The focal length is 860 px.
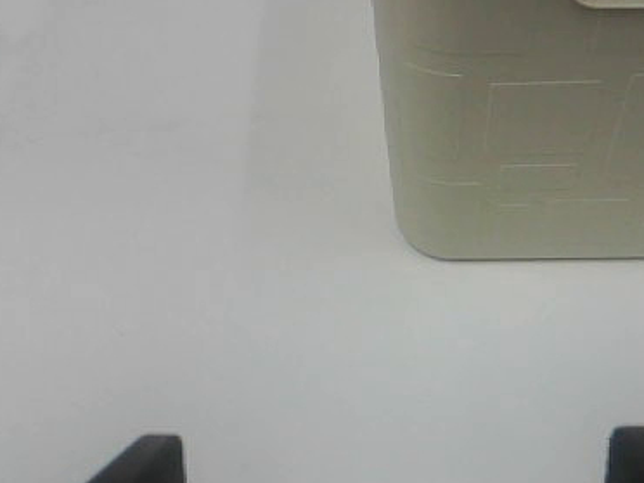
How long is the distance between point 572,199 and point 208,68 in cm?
28.5

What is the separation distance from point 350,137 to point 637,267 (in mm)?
192

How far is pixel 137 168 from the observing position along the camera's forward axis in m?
0.536

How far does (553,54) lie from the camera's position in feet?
1.152

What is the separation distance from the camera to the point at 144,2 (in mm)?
657

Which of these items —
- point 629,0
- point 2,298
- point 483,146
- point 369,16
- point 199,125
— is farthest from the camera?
point 369,16

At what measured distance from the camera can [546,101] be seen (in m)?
0.370

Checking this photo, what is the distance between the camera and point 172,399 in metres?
0.422

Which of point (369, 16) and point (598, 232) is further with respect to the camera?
point (369, 16)

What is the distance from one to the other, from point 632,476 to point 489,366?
32.0 cm

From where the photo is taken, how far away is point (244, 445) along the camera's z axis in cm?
40.1

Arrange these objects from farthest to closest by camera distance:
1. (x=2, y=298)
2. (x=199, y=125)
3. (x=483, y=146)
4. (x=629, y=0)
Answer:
(x=199, y=125) → (x=2, y=298) → (x=483, y=146) → (x=629, y=0)

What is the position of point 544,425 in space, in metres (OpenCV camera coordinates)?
(0.104, 0.086, 0.396)

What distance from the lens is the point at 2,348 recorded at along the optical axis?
0.450 m

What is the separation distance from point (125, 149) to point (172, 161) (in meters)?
0.032

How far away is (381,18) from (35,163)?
0.268 m

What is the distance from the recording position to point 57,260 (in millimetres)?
488

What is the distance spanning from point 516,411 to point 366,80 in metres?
0.266

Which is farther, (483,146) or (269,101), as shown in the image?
(269,101)

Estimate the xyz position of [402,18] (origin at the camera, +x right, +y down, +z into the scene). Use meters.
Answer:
(0.033, -0.091, 0.355)

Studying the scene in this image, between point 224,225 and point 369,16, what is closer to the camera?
point 224,225

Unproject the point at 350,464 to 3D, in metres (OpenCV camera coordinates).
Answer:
(0.013, 0.101, 0.390)

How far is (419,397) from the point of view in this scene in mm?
411
